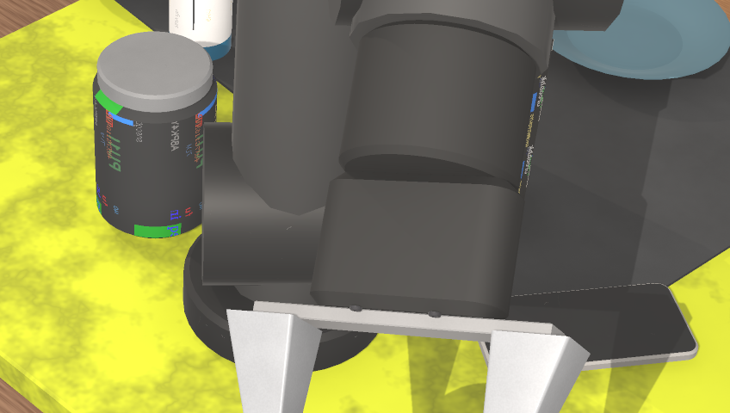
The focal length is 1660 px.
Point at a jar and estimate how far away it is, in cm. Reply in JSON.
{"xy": [151, 132], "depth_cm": 114.1}
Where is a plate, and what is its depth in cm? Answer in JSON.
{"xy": [652, 40], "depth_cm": 145.1}
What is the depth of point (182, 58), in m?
1.162
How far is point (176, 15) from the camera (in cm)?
135.7
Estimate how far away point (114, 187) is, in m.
1.183
